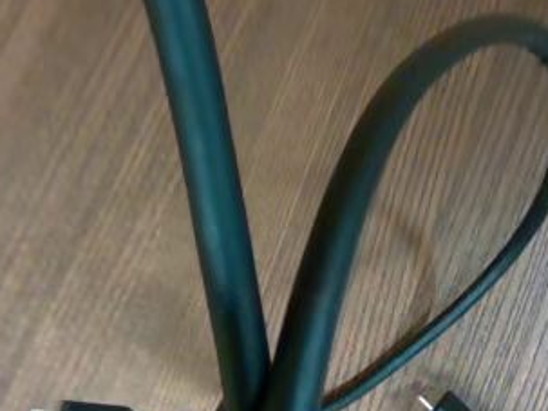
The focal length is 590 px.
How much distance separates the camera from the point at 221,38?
0.253 meters

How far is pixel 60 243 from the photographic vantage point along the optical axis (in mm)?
239

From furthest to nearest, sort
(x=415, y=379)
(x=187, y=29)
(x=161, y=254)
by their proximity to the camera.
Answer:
(x=161, y=254) → (x=415, y=379) → (x=187, y=29)

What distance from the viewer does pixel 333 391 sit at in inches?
8.48

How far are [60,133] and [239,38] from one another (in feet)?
0.285

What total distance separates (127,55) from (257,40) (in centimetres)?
5.8

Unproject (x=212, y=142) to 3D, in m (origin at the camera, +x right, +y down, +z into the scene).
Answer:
(-0.007, -0.007, 0.064)

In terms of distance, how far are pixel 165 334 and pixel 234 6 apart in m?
0.142

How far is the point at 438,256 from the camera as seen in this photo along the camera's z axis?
222 millimetres

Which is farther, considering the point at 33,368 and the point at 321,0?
the point at 321,0

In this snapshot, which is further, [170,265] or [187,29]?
[170,265]

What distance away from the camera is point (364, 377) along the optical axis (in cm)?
21.5

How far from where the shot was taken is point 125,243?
9.31 inches

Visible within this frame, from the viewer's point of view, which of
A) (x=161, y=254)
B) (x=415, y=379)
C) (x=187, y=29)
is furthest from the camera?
(x=161, y=254)

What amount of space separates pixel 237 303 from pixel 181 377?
0.167 m

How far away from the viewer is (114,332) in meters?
0.229

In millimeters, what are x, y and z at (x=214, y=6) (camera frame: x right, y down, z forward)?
(-26, -87, 256)

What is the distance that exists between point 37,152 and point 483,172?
18.4 centimetres

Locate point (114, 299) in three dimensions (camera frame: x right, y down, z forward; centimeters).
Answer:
(-6.3, 3.7, 23.2)

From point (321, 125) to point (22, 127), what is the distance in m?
0.129

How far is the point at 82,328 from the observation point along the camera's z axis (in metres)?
0.231

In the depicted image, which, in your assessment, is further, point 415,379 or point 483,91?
point 483,91

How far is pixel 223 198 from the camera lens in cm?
6.6
